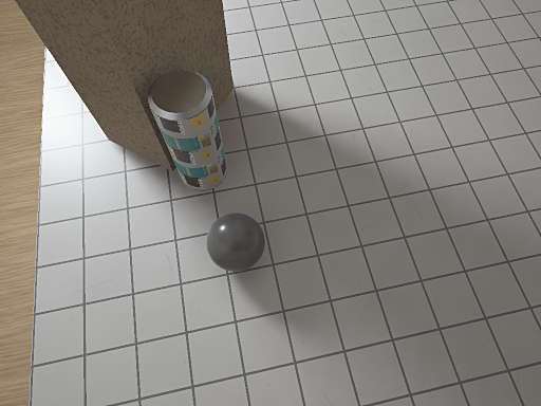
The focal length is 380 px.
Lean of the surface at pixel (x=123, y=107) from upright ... 0°
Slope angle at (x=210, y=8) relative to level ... 90°
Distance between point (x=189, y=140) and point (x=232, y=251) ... 10.5 cm
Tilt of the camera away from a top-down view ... 25°
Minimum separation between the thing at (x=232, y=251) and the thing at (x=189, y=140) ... 4.8 cm
